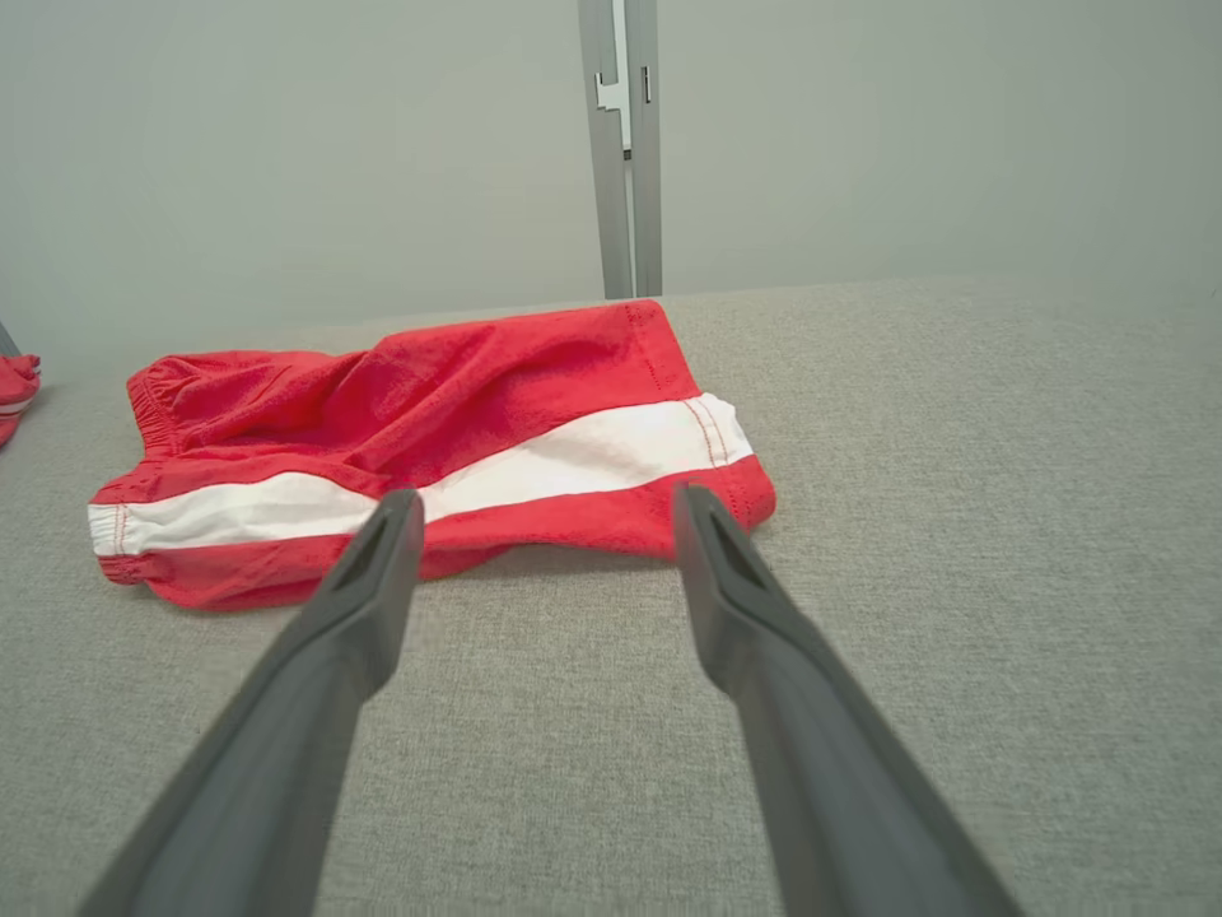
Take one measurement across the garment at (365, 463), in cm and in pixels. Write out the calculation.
True size: about 29.0 cm
Edges: (94, 496), (735, 420)
Apparent size = sqrt((735 - 94)^2 + (496 - 420)^2) = 645 px
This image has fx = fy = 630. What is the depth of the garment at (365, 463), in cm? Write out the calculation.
Distance = focal length * true size / apparent size = 630 * 29.0 / 645 = 28.3 cm
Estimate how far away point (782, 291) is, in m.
0.477
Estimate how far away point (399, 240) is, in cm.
82.3
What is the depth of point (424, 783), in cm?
20.9
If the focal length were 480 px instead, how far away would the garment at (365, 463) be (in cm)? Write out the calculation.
Distance = focal length * true size / apparent size = 480 * 29.0 / 645 = 21.6 cm
